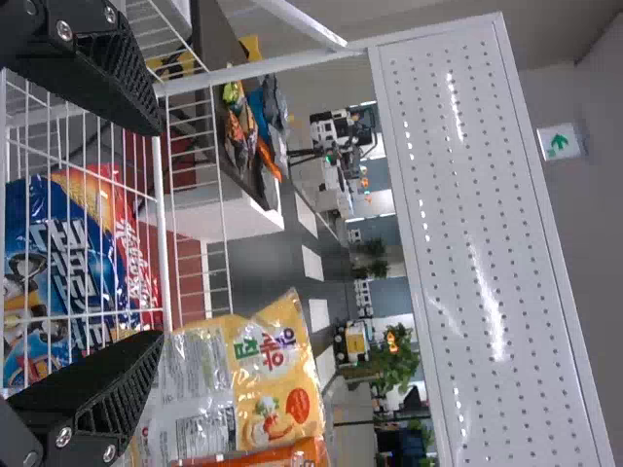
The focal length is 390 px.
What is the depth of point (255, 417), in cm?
44.4
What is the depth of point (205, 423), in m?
0.421
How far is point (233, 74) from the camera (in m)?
0.576
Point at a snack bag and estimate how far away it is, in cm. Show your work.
Position in the image: (238, 388)
Opposite edges: (160, 390), (314, 363)
Apparent size = √((314 - 160)² + (390 - 363)²) = 156 px
Real size ≈ 18.6 cm
Distance from the camera = focal length · real size / apparent size = 390 · 18.6 / 156 = 46.5 cm
